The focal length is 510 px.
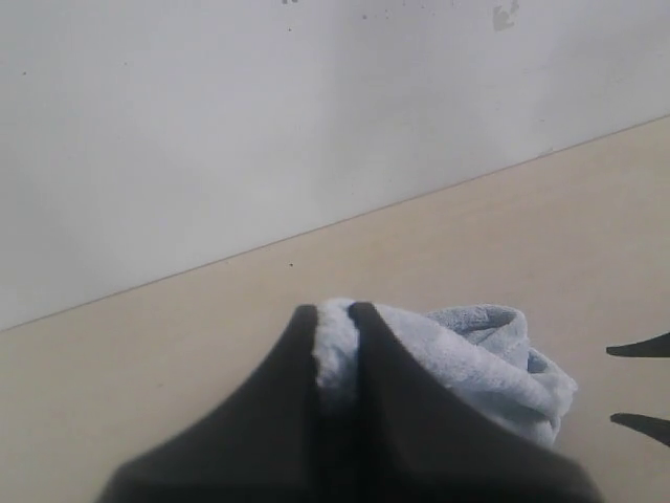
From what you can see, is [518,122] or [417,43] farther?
[518,122]

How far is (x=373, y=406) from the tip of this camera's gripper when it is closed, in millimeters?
44

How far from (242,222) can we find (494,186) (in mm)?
347

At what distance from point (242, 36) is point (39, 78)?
18.9 cm

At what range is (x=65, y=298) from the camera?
0.709 metres

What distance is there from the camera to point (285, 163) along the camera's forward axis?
622 mm

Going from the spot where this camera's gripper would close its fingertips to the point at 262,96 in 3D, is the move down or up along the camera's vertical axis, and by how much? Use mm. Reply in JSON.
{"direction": "up", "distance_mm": 171}

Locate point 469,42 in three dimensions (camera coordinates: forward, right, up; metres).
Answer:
(0.559, 0.147, 0.200)

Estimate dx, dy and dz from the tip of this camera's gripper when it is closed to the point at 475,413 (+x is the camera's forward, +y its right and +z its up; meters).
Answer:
(-0.047, 0.018, 0.006)

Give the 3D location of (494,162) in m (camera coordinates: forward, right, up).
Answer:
(0.712, 0.223, 0.090)

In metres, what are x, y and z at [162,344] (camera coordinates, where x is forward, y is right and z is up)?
(0.658, -0.216, -0.147)

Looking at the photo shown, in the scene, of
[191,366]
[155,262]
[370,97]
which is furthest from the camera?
[155,262]

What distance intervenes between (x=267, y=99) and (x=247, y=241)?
229 millimetres

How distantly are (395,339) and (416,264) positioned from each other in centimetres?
56.5

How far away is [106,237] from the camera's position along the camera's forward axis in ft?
2.106

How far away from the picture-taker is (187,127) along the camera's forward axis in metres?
0.552

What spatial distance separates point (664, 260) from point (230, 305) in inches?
20.37

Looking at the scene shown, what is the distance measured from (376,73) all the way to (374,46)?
0.033 metres

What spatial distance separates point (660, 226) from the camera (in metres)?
0.613

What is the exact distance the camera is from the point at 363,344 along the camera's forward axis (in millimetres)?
95

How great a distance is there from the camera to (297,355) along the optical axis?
90 millimetres

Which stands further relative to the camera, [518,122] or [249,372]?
[518,122]

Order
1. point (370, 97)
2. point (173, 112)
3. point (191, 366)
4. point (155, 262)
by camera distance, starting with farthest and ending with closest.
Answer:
point (155, 262), point (191, 366), point (370, 97), point (173, 112)

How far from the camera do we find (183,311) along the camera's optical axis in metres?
0.684

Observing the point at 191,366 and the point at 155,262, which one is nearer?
the point at 191,366

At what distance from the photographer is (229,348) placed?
63.3 cm

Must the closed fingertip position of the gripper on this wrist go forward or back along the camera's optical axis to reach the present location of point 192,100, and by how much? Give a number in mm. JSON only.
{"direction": "forward", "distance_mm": 410}
